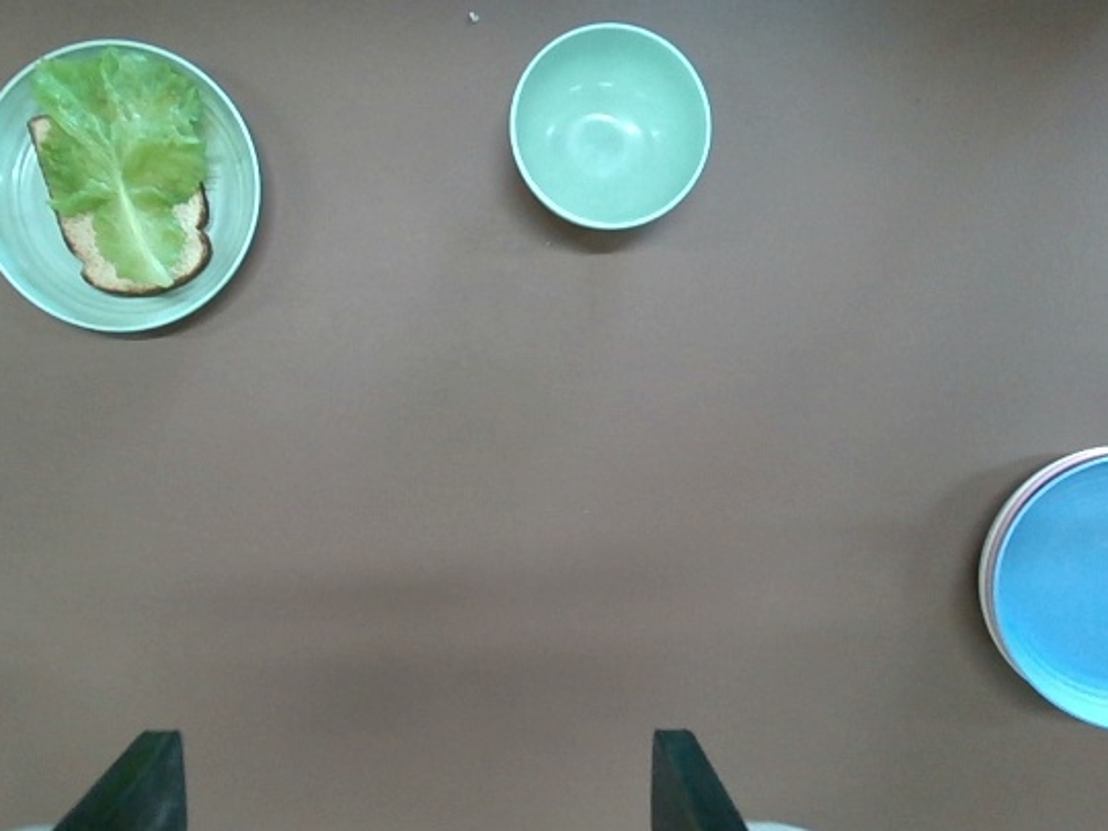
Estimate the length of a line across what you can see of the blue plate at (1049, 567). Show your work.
Physical span ≈ 17.4 cm
Opposite edges: (1050, 464), (1050, 700)
Span in pixels = 700 − 464 = 236 px
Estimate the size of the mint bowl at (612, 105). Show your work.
Physical span ≈ 13.5 cm
Opposite edges: (610, 23), (610, 228)
Span in pixels = 228 − 23 = 205 px
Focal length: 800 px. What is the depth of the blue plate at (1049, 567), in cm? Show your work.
Depth = focal length × physical span ÷ span in pixels = 800 × 17.4 ÷ 236 = 59.0 cm
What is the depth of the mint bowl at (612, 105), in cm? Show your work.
Depth = focal length × physical span ÷ span in pixels = 800 × 13.5 ÷ 205 = 52.7 cm
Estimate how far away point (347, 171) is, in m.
0.575
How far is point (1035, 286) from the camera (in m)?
0.588
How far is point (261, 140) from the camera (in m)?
0.573
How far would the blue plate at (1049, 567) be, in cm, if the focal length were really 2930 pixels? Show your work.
Depth = focal length × physical span ÷ span in pixels = 2930 × 17.4 ÷ 236 = 216.0 cm
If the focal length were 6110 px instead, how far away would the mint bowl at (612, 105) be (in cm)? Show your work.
Depth = focal length × physical span ÷ span in pixels = 6110 × 13.5 ÷ 205 = 402.4 cm
